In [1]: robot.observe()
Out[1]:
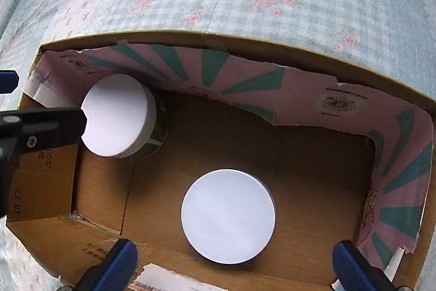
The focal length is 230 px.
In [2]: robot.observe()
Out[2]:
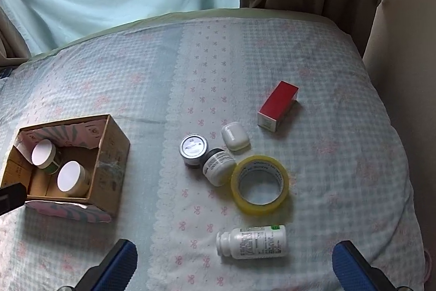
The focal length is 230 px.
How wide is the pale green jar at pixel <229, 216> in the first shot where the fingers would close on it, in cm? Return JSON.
{"result_cm": 6.8}

